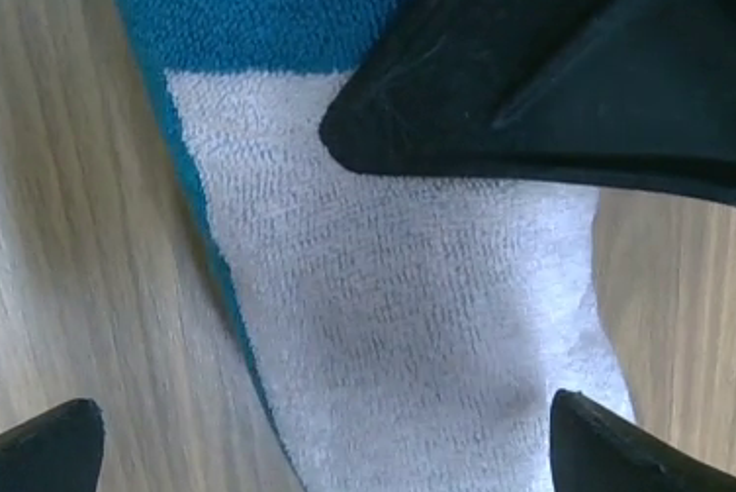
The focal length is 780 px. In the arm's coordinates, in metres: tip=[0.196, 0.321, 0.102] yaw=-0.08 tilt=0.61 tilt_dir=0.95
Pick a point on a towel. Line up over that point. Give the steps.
Towel: at (414, 316)
Where the gripper would land: (276, 345)
Offset right in the picture: about 0.025 m
Offset up in the picture: about 0.012 m
Picture right, in the arm's axes = (cos(yaw), sin(yaw)) = (cos(-0.08), sin(-0.08)) = (0.997, -0.080)
Picture up, in the arm's axes = (-sin(yaw), cos(yaw)) = (0.080, 0.997)
Move = offset right * picture right + offset up * picture up = 0.025 * (0.997, -0.080) + 0.012 * (0.080, 0.997) = (0.026, 0.010) m
Target = tip + move = (0.196, 0.321) + (0.026, 0.010) = (0.222, 0.331) m
Distance to move = sqrt(0.026^2 + 0.010^2) = 0.028 m
Lined up before moving (within 0.02 m)? 0.028 >= 0.02, so no
